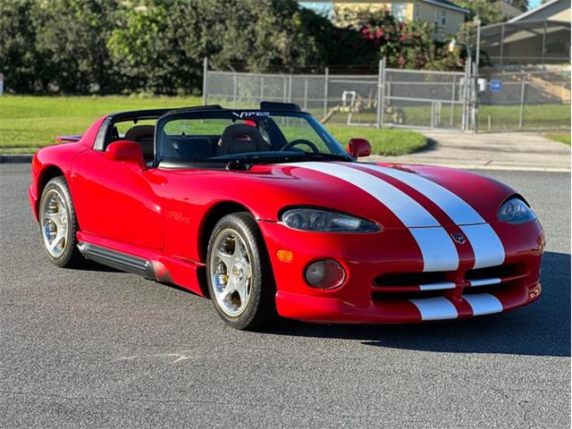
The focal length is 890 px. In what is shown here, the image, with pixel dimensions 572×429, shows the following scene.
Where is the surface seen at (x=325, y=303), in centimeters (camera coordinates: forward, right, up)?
(471, 21, -47)

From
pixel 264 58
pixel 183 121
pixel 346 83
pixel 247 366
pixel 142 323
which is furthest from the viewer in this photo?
pixel 264 58

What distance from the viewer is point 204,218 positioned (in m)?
5.34

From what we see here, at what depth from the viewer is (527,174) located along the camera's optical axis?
15141 millimetres

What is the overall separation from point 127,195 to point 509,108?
1210 inches

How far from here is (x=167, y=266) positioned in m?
5.64

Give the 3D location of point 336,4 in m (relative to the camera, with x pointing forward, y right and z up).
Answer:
(58.72, 3.35, 13.95)

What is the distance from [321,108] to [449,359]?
23.7m

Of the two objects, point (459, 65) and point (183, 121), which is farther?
point (459, 65)

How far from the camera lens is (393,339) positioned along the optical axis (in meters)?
4.99

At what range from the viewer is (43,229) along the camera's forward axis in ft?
23.4

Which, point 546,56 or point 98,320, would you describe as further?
point 546,56

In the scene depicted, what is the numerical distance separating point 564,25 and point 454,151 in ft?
114

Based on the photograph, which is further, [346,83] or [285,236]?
[346,83]

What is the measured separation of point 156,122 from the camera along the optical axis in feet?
20.8

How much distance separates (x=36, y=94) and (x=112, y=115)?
131ft

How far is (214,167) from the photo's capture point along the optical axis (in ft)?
18.9

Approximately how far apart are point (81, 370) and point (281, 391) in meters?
1.03

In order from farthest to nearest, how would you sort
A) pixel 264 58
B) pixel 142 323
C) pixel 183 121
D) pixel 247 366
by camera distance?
1. pixel 264 58
2. pixel 183 121
3. pixel 142 323
4. pixel 247 366

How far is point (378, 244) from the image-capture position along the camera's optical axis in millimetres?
4746

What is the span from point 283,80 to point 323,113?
64.6 inches

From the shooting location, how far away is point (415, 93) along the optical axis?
95.0 feet

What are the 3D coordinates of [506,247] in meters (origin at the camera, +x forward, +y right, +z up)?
(5.08, 1.26, -0.19)
